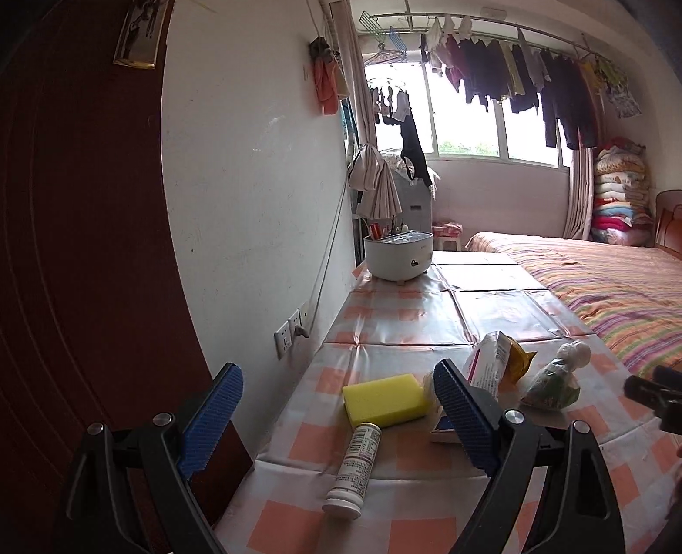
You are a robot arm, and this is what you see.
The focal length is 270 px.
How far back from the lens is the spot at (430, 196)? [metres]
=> 1.99
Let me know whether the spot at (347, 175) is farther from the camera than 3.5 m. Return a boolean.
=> false
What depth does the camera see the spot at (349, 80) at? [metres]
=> 1.44
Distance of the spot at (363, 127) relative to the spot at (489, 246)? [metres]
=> 1.11
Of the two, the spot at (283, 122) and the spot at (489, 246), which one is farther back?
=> spot at (489, 246)
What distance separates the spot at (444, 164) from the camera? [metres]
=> 2.39
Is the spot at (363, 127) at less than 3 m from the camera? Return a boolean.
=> true
